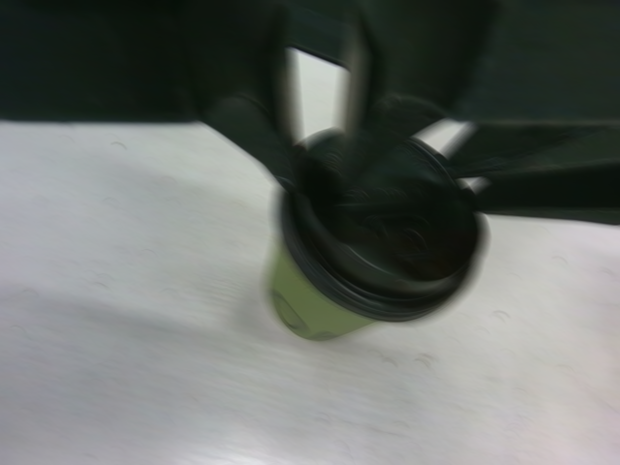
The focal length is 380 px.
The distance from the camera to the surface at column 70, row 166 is 9.6in.
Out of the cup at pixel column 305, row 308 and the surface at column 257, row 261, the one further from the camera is the surface at column 257, row 261.
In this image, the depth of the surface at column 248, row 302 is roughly 9.3in.
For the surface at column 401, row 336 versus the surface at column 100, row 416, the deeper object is the surface at column 401, row 336.
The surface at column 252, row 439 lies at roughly 7.9in from the camera.
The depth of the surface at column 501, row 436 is 9.5in.
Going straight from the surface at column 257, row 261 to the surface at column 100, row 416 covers 4.7in.
